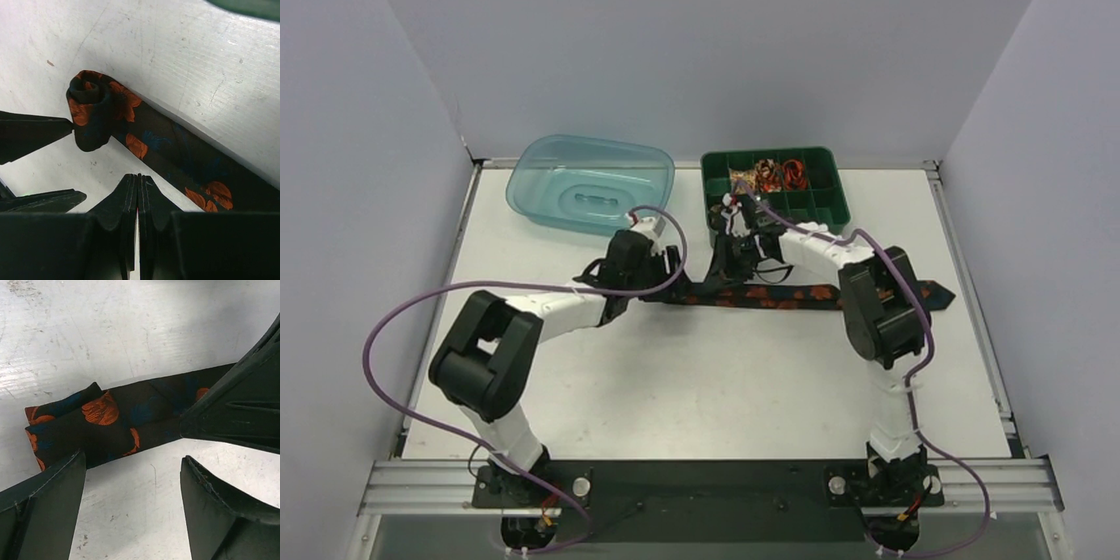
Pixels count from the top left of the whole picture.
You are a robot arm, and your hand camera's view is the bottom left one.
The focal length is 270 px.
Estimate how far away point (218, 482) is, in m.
0.10
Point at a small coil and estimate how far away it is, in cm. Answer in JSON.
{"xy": [77, 429], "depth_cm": 17.7}
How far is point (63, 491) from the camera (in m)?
0.11
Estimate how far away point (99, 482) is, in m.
0.20
